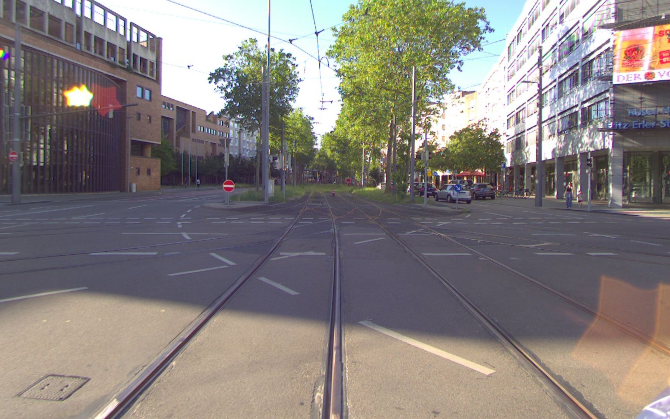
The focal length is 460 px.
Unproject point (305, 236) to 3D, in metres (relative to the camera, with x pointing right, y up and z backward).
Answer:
(-0.80, -0.68, -12.11)

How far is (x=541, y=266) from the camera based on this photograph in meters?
8.69

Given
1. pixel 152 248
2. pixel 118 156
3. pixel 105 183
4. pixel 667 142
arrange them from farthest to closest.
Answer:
pixel 118 156 > pixel 105 183 > pixel 667 142 > pixel 152 248

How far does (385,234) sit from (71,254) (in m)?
7.84

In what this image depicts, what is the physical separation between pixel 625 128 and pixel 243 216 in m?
26.4

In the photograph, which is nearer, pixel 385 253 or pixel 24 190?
pixel 385 253

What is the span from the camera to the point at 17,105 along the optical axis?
27917mm

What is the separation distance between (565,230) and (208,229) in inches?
444

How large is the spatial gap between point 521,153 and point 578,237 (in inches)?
1930

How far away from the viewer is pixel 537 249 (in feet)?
35.8

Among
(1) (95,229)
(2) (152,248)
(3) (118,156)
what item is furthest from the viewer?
(3) (118,156)

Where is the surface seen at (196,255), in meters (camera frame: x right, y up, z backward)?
(-2.69, -0.86, -8.70)

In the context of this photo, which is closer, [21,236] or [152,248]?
[152,248]

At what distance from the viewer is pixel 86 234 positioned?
11150 mm

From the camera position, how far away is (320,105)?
82.8 feet

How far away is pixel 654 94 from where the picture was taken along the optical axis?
99.7 ft

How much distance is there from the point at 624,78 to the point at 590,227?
18.4m

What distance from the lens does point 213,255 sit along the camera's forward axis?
29.0ft

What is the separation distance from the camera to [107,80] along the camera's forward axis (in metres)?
44.5

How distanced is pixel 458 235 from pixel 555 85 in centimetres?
3822

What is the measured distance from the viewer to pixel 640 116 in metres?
30.7

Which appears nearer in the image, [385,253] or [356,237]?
[385,253]

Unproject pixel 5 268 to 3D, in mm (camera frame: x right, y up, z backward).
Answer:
(-5376, -932, -7045)
